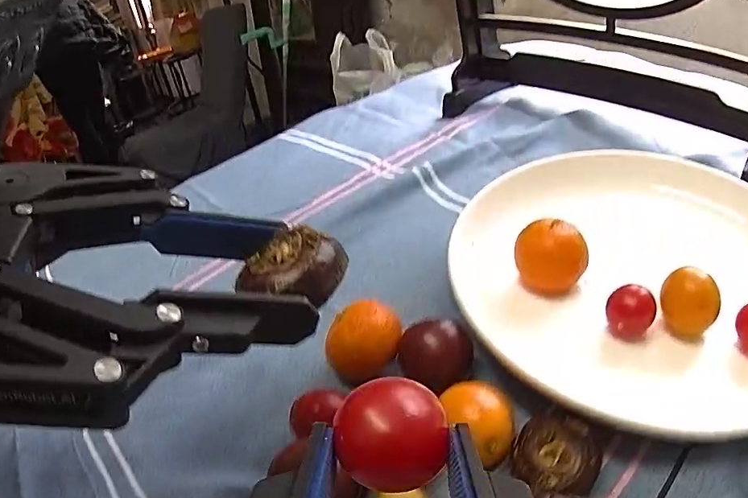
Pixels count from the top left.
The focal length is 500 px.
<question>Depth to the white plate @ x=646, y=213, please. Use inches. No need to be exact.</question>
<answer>13</answer>
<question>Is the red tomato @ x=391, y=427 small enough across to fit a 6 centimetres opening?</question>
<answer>Yes.</answer>
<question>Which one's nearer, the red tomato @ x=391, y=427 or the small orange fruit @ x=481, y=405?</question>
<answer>red tomato</answer>
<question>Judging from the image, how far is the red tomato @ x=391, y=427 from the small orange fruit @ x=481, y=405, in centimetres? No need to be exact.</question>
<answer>10</answer>
